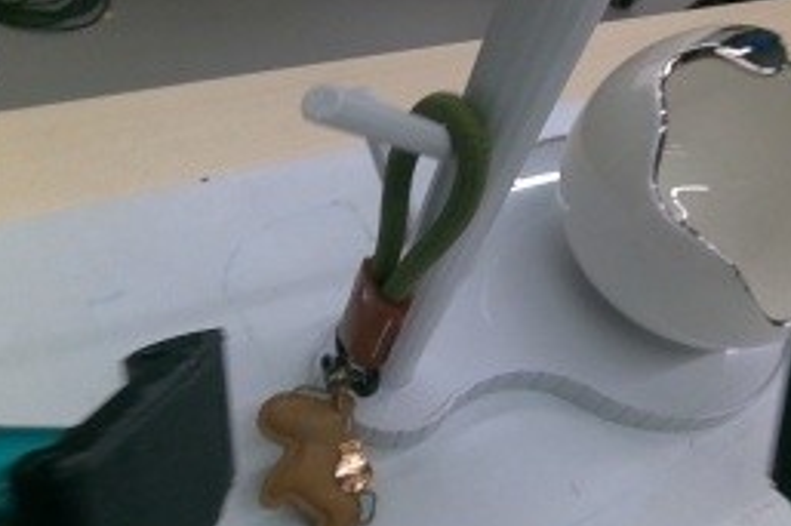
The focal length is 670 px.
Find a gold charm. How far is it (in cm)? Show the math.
Location: (321, 475)
Edges: (271, 472), (369, 468)
Apparent span = √((369 − 271)² + (472 − 468)²) = 98 px
True span ≈ 3.5 cm
Depth = focal length × true span ÷ apparent span = 670 × 3.5 ÷ 98 = 23.9 cm
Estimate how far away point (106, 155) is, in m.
0.315
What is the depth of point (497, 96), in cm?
14.2
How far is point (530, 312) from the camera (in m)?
0.294
